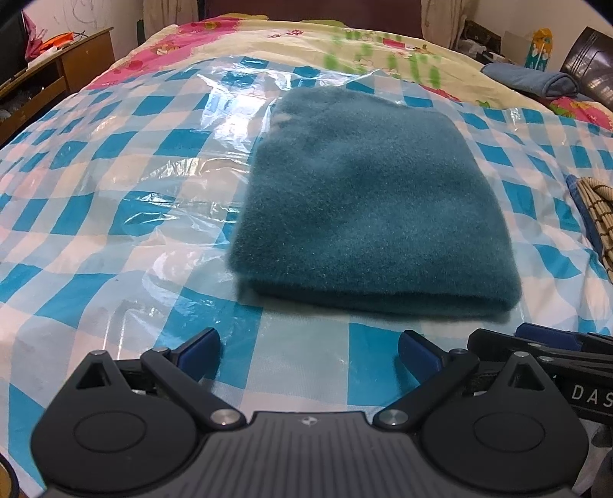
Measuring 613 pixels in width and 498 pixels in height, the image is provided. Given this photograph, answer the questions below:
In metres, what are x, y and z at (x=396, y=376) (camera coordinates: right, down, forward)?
(0.053, 0.067, 0.156)

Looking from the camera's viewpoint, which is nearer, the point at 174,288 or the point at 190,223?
the point at 174,288

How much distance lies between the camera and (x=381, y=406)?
0.469ft

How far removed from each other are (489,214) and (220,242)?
0.681 feet

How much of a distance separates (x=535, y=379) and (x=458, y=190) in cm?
16.1

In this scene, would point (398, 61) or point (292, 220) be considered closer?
point (292, 220)

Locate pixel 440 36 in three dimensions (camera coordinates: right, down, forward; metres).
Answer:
(0.898, -1.547, 1.312)

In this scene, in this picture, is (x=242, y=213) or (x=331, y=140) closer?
(x=242, y=213)

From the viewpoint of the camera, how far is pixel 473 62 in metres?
0.801

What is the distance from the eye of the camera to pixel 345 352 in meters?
0.164

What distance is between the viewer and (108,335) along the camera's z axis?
12.9 cm

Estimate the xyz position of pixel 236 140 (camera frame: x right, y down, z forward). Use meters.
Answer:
(-0.083, -0.143, 0.300)

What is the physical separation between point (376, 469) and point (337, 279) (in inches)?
4.75

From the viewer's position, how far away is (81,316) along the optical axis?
0.130 metres

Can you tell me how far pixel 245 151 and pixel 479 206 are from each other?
9.25 inches

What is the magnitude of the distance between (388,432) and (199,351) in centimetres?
9.1

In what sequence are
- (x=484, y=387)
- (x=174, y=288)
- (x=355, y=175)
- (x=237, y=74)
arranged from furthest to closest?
(x=237, y=74), (x=355, y=175), (x=174, y=288), (x=484, y=387)

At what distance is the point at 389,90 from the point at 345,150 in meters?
0.346

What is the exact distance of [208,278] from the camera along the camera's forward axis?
180 millimetres

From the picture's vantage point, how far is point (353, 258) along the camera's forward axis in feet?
0.531

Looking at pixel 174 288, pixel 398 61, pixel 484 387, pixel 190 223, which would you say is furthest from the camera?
pixel 398 61

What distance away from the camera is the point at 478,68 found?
77.2cm

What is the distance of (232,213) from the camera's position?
235 millimetres
